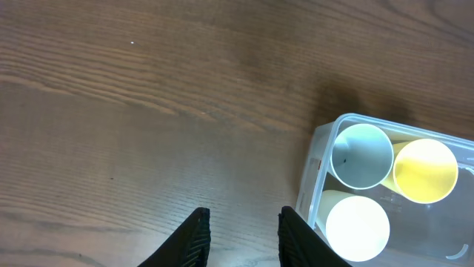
<question>Would the container seen at (432, 227) remain out ahead of the end effector after it moves 480 mm forward? (yes/no)</question>
<answer>No</answer>
<question>You're trying to reach the container seen at (432, 227). Move left or right?</question>
<answer>The container seen at (432, 227)? right.</answer>
